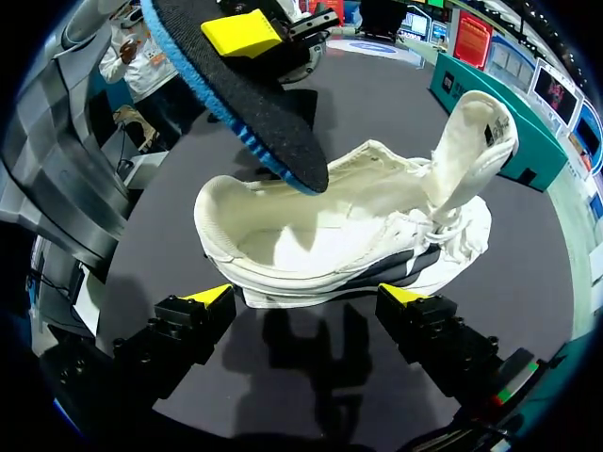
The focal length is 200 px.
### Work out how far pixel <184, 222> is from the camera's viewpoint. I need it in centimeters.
23

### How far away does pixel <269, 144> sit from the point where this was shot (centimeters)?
7

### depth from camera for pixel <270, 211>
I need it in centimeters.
16

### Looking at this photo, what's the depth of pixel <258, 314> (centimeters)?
17

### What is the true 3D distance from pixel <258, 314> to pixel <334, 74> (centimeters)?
60

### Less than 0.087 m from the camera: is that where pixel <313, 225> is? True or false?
false

